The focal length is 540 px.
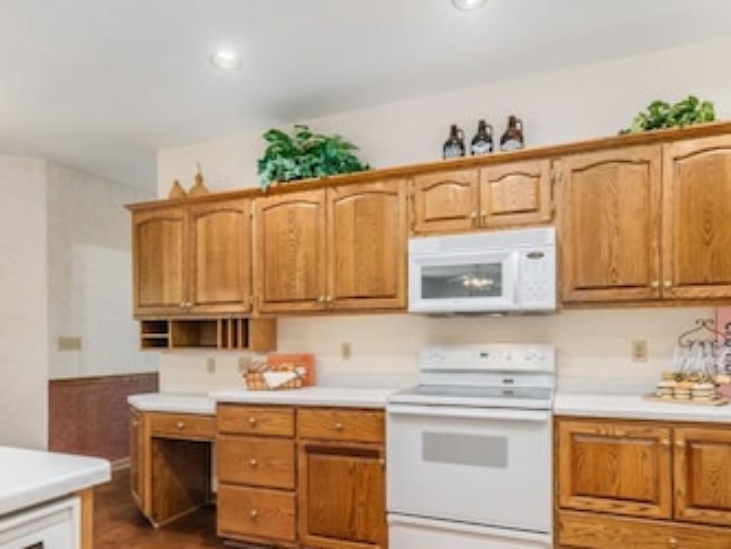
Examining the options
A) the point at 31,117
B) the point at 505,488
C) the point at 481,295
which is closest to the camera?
the point at 505,488

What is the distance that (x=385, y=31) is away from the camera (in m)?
2.78

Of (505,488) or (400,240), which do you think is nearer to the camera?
(505,488)

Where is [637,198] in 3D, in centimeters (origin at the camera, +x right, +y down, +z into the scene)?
(128, -34, 252)

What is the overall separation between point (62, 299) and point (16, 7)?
9.37 ft

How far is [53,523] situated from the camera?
1072 millimetres

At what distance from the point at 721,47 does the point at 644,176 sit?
34.7 inches

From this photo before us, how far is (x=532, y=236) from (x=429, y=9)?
1130mm

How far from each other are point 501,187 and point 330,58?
1139 millimetres

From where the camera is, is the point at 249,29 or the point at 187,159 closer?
the point at 249,29

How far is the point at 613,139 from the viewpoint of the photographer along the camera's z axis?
259 centimetres

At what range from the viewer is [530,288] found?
102 inches

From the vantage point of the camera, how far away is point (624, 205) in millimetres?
2543

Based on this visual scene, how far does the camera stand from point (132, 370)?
18.0 ft

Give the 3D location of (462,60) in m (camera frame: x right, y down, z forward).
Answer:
(0.53, -1.11, 3.02)

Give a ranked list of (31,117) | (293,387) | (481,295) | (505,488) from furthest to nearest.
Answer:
1. (31,117)
2. (293,387)
3. (481,295)
4. (505,488)

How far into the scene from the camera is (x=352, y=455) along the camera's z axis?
8.88 feet

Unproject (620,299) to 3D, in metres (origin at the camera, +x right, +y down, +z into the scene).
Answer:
(1.22, 0.13, 2.50)

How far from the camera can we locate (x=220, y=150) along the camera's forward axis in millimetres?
4197

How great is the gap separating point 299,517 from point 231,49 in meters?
2.48

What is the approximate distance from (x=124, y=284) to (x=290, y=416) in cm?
340

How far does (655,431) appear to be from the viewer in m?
2.11

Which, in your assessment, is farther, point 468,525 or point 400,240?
point 400,240
